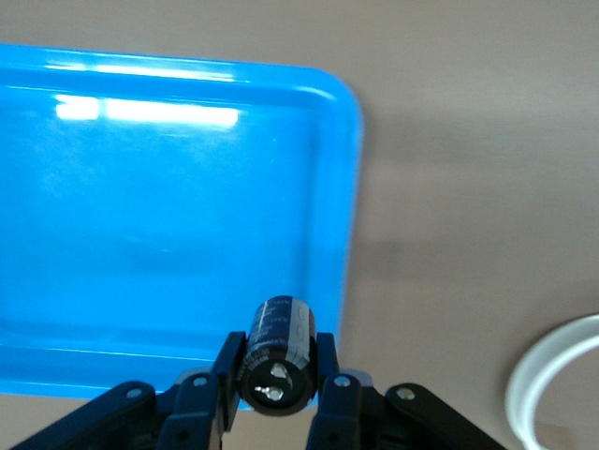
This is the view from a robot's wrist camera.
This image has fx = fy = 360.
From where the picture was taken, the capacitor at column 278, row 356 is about 126 mm away.
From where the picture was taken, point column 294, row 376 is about 128 mm away.
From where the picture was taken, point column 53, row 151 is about 267 mm away.
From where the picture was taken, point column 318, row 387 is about 130 mm away.
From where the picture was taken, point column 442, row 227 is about 287 mm away.
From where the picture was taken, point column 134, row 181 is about 274 mm away.
